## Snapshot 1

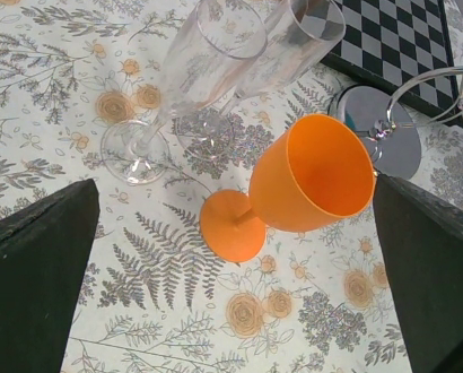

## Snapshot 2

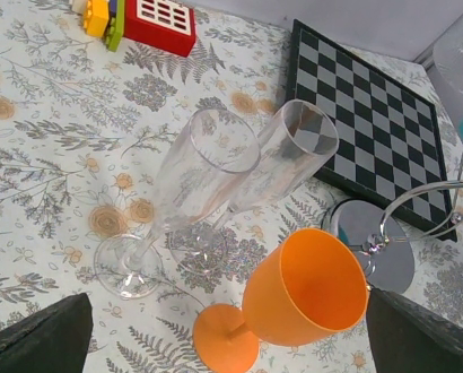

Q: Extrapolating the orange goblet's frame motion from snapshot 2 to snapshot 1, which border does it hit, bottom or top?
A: top
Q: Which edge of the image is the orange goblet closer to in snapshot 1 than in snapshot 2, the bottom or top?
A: top
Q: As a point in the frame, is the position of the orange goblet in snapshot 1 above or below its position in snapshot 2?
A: above
